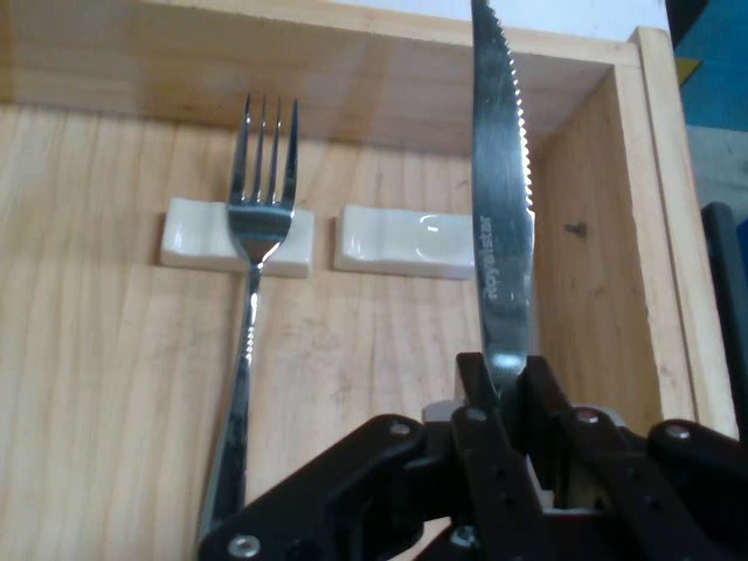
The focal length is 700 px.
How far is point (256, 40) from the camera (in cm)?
34.4
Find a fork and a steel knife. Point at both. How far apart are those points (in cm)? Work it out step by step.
Fork: at (255, 270), depth ≈ 35.5 cm
Steel knife: at (499, 199), depth ≈ 17.7 cm
Gap in the image plane ≈ 9.3 cm
Depth gap = 35.5 - 17.7 = 17.8 cm
Straight-line distance = √(gap in the image plane² + depth gap²) = √(9.3² + 17.8²) = 20.1 cm
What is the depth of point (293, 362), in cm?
35.4
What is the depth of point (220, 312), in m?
0.358
